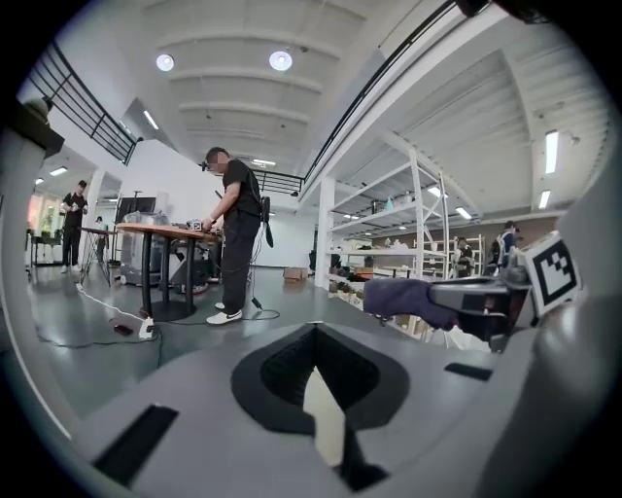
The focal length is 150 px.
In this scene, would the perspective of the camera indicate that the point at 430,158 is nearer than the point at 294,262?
Yes

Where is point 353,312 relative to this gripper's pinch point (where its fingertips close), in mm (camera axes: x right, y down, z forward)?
(465, 673, 1494)

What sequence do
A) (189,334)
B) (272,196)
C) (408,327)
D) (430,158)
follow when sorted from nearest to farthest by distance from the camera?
(189,334)
(408,327)
(430,158)
(272,196)

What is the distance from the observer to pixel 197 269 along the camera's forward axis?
5.607 ft

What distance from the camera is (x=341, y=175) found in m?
3.264

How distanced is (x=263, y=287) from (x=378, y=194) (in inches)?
96.38

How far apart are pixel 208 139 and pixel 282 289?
24.695ft

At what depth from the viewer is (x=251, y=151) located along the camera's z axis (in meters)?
6.138

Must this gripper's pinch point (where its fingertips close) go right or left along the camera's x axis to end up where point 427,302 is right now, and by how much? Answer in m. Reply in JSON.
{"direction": "right", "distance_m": 0.154}

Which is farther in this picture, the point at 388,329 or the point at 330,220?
the point at 330,220

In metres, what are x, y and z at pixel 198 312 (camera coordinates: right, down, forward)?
(-1.111, 0.608, 1.158)

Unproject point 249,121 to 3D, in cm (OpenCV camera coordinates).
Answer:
(-247.9, -507.4, 437.0)

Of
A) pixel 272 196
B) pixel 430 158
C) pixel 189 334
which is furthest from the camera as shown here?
pixel 272 196

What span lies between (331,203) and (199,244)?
98.55 inches

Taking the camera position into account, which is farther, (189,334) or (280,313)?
(280,313)

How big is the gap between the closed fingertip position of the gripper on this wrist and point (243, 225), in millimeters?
1232

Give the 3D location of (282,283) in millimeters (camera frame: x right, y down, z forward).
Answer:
(-643, 704, 3040)

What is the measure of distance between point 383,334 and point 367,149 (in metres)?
2.847

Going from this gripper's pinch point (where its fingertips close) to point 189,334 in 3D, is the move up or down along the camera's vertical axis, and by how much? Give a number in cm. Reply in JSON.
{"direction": "down", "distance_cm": 55.4}

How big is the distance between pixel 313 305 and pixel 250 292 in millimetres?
1046

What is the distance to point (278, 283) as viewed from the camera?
301.1 cm

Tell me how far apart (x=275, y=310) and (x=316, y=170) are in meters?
3.147

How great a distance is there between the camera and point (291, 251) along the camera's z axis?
6007 millimetres

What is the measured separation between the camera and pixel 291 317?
1.398m

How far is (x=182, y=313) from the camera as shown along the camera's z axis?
1.035 metres

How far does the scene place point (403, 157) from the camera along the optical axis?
226.5 centimetres

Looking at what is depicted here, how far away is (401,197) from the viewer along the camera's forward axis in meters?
1.932
